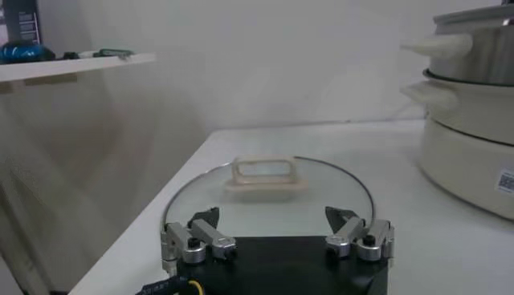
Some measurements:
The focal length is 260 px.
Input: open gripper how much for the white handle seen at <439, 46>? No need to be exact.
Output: Something like 3 centimeters.
